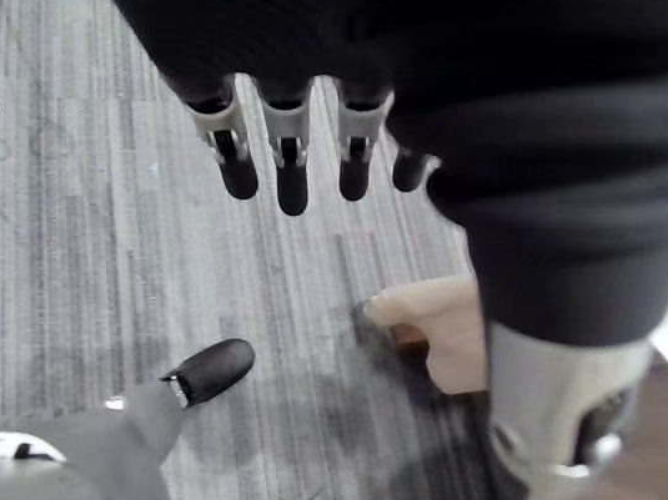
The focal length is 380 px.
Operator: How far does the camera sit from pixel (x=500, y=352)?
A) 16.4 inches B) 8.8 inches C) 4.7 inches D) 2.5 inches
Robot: C
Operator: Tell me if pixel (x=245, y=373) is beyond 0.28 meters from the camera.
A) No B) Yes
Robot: B
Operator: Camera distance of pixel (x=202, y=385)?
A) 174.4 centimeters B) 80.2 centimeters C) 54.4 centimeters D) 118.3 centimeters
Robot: C
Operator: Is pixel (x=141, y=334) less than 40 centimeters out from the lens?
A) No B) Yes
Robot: A
